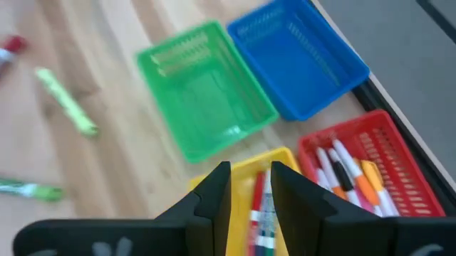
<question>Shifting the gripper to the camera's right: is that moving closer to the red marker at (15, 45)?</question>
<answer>no</answer>
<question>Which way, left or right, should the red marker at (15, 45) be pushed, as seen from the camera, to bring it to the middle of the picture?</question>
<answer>right</answer>
